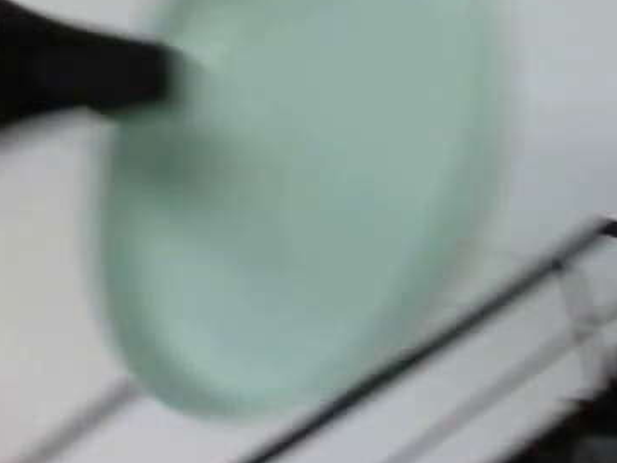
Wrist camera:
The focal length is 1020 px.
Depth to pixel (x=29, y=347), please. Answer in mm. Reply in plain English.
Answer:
The photo places pixel (x=29, y=347) at a depth of 780 mm.
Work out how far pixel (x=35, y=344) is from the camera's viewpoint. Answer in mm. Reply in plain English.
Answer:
In camera coordinates, pixel (x=35, y=344) has a depth of 782 mm.
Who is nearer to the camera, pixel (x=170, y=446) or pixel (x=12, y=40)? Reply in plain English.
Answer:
Between pixel (x=12, y=40) and pixel (x=170, y=446), the nearer to the camera turns out to be pixel (x=12, y=40).
